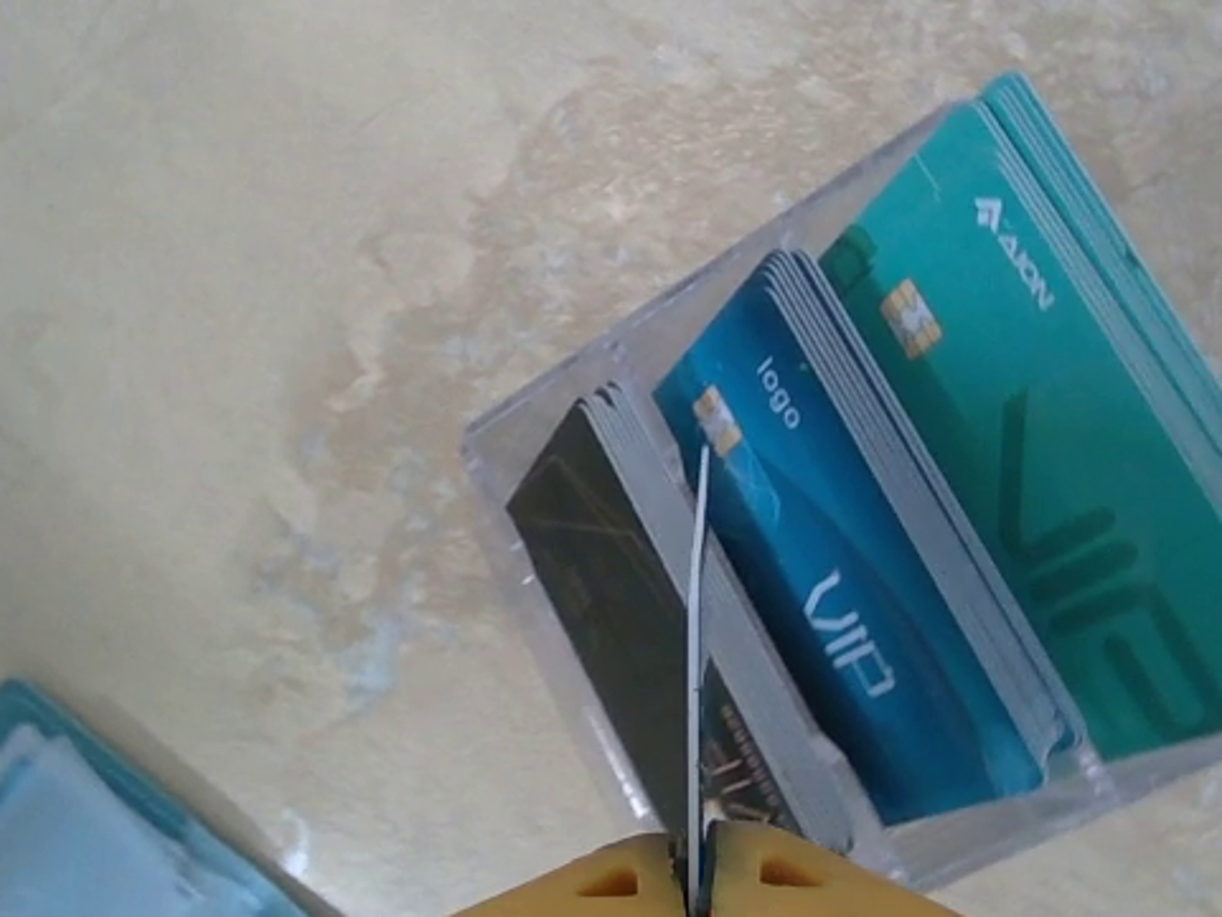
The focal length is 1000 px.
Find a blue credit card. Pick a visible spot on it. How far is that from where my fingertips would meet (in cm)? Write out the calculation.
Where the fingertips would meet: at (704, 878), depth ≈ 9.4 cm
Blue credit card: at (893, 682), depth ≈ 15.6 cm
Ahead = object depth − fingertip depth = 15.6 − 9.4 = 6.2 cm
Right of the fingertips ≈ 3.0 cm
Down from the fingertips ≈ -0.8 cm
Distance = √(ahead² + right² + down²) = √(6.2² + 3.0² + (-0.8)²) = 6.9 cm
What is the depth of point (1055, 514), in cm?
14.8
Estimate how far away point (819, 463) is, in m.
0.156
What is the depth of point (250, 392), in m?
0.236
